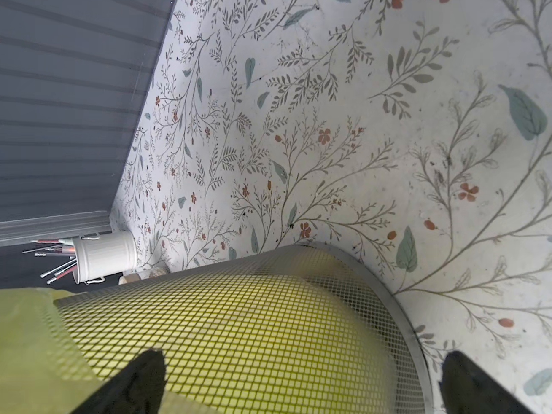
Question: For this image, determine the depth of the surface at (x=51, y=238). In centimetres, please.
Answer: 85.0 centimetres

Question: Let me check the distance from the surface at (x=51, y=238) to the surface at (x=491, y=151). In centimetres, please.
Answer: 101.9 centimetres

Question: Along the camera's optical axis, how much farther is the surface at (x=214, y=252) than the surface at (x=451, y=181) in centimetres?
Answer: 26.1 centimetres

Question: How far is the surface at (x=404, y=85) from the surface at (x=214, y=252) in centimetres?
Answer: 34.0 centimetres

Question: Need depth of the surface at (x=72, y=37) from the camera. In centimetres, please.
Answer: 46.5 centimetres

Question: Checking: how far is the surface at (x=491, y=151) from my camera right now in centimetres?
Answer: 16.3 centimetres

